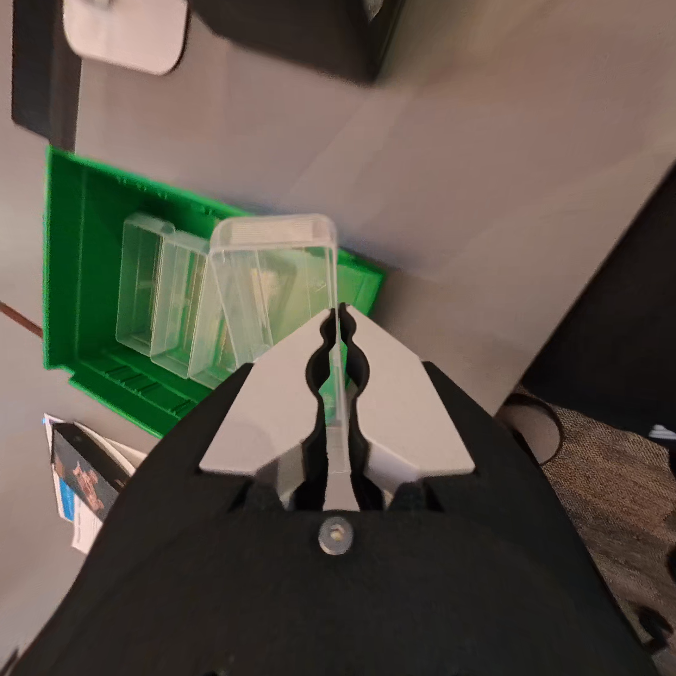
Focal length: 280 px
1. How far away from the viewer does the point at (334, 201) sit (millimetres)?
about 271 millimetres
2. is the camera less than 130 millimetres away from the point at (174, 100)
(Y/N)
N
3. Which is closer to where the photo was taken from, the point at (41, 38) or the point at (670, 215)?
the point at (670, 215)
4. What distance separates the point at (561, 286) from the camera (millimetres)?
about 229 millimetres
5. What distance is there between the point at (494, 362) and the point at (561, 286) (millimetres)?
about 80 millimetres
6. how far away is the point at (461, 287) from the camera in this shot
Answer in millimetres.
about 252 millimetres
7. How far is the point at (494, 362) from me, looking through this camera (millimetres)?
about 256 millimetres
8. how far is the point at (41, 38) from the point at (174, 100) in real life
Answer in millimetres.
about 209 millimetres
